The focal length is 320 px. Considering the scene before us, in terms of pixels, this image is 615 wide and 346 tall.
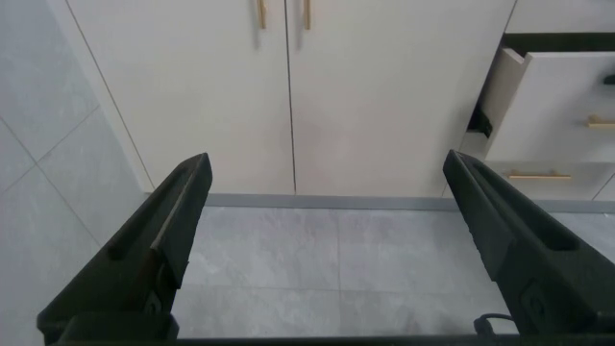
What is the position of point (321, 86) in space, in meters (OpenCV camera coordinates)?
(0.030, -0.181, 0.620)

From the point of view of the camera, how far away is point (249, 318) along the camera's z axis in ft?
2.352

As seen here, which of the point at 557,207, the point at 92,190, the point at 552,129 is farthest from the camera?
the point at 557,207

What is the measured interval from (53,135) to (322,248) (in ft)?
2.062

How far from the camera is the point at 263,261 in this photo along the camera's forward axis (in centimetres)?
81.9

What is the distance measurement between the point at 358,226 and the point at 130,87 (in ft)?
2.125

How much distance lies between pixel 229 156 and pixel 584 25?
0.720m

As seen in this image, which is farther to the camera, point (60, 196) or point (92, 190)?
point (92, 190)

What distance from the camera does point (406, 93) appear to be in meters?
0.625

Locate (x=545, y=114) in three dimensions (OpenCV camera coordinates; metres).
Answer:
(0.425, -0.112, 0.555)

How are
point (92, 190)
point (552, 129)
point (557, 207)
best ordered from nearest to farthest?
point (552, 129)
point (92, 190)
point (557, 207)

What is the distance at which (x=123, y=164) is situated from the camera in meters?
0.758

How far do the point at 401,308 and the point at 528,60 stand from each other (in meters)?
0.554

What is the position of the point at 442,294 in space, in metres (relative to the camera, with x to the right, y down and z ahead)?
(0.324, 0.276, 0.746)

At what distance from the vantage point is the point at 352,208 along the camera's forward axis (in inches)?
36.65

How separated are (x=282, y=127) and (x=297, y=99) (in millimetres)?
77

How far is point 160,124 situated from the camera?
2.274 feet

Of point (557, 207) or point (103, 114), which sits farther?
point (557, 207)

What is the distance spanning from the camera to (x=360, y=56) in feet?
1.892

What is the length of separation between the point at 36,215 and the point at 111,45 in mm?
328

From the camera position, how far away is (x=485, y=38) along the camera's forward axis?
54.7cm

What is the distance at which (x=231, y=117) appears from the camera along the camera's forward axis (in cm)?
67.8

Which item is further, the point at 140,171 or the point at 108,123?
the point at 140,171
